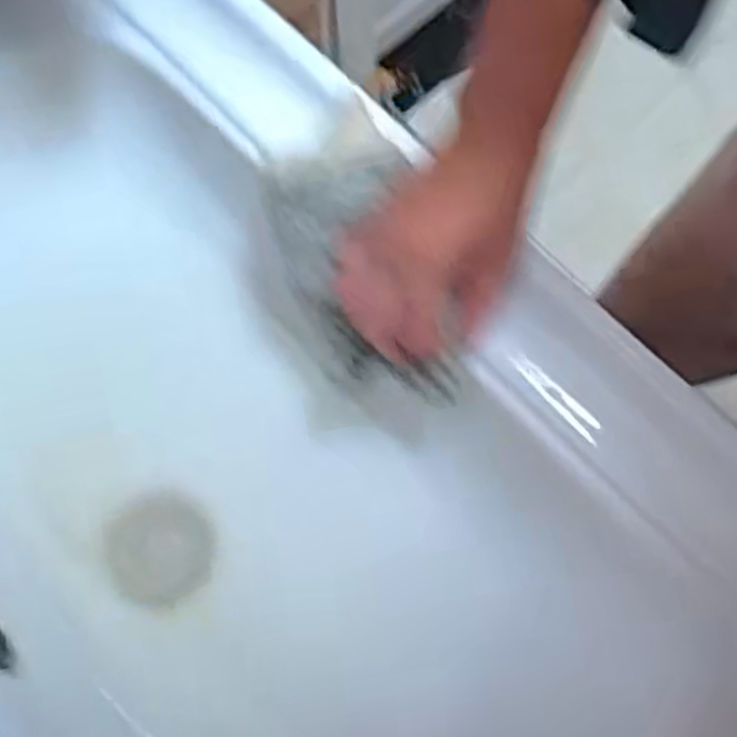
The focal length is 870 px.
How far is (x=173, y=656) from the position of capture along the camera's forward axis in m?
0.550

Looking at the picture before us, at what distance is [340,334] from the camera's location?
1.664ft

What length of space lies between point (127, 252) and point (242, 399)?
0.134 m

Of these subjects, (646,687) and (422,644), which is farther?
(422,644)

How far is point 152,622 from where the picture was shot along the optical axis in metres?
0.561

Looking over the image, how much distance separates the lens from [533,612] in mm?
547

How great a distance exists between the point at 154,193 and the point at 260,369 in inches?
5.79

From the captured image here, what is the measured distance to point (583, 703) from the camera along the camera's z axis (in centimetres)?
50.4

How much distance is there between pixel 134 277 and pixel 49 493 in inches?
6.33

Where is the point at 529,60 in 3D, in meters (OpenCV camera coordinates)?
(0.077, -0.148, 0.414)

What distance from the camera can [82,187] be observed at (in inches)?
24.09

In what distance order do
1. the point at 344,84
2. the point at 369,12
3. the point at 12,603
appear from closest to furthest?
1. the point at 344,84
2. the point at 12,603
3. the point at 369,12

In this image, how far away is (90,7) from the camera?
0.561 meters

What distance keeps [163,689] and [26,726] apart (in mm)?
77

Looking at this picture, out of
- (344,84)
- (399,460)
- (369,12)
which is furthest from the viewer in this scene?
(369,12)

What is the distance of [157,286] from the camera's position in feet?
2.073

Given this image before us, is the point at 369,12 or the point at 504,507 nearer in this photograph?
the point at 504,507

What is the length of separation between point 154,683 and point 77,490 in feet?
0.457

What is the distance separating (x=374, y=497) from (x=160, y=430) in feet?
0.520

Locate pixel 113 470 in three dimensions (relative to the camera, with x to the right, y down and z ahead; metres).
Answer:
(-0.175, 0.069, 0.605)

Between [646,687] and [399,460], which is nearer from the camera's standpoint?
[646,687]

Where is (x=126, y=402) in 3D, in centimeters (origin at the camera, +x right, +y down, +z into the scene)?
(-17.1, 2.3, 62.0)

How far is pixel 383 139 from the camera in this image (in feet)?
1.576
